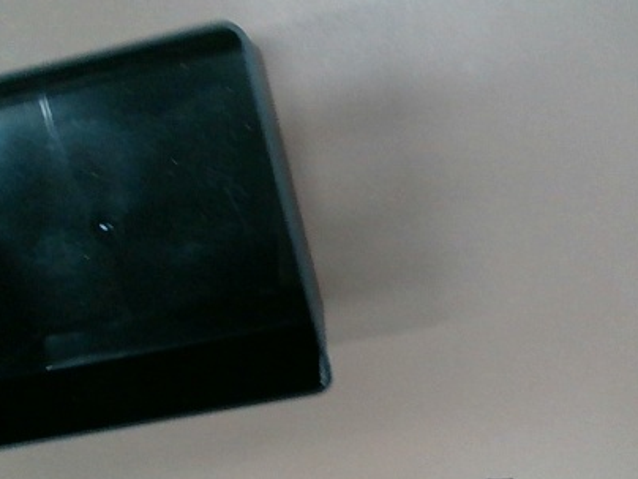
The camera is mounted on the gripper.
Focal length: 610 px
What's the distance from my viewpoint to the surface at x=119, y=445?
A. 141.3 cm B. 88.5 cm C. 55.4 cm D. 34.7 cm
C.

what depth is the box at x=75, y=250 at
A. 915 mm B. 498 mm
B.

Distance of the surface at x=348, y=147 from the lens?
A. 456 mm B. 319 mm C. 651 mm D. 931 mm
A.

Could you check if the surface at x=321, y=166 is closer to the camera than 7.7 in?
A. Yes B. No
B.

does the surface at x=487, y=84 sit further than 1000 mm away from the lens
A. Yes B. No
B.

